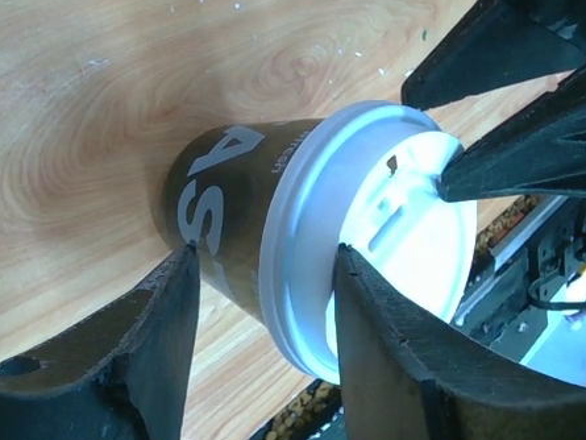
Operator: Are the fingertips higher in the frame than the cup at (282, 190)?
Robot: no
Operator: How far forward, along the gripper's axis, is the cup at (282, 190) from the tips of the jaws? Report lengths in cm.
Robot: 1.7
